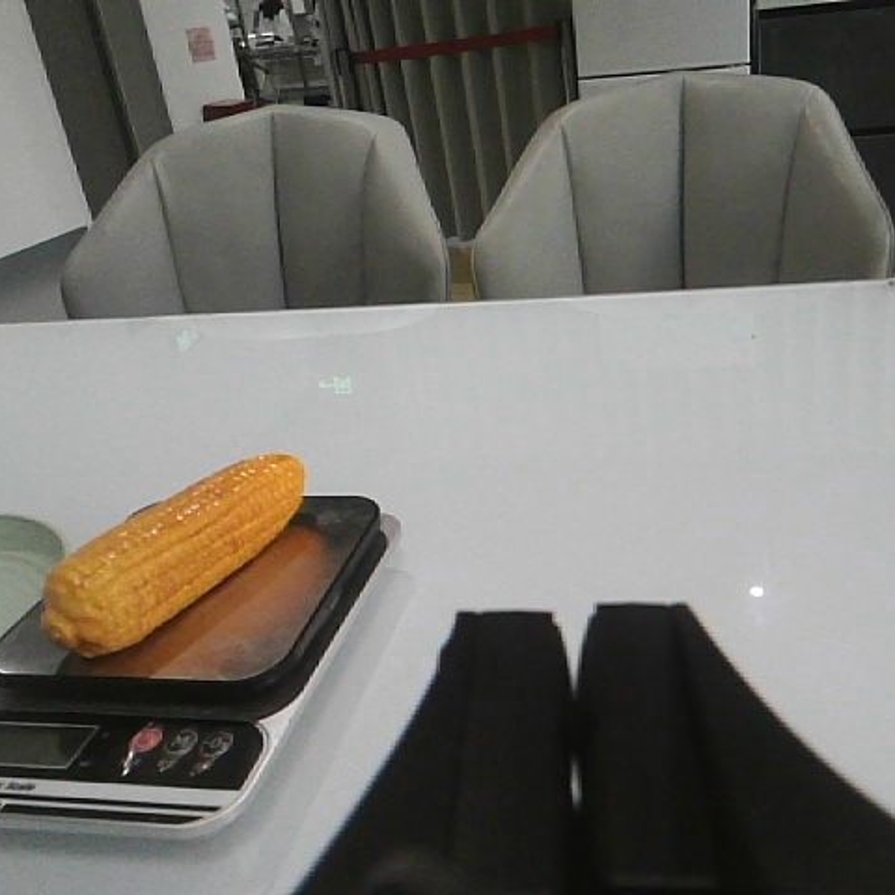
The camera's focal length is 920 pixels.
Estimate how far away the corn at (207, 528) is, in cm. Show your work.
Real size ≈ 13.0 cm
Edge pixels: (48, 635), (301, 467)
Size in pixels = √((301 − 48)² + (635 − 467)²) = 304 px
Distance from the camera = focal length × real size ÷ size in pixels = 920 × 13.0 ÷ 304 = 39.3 cm
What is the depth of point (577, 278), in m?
1.12
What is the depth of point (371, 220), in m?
1.13
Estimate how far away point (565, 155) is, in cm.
111.0
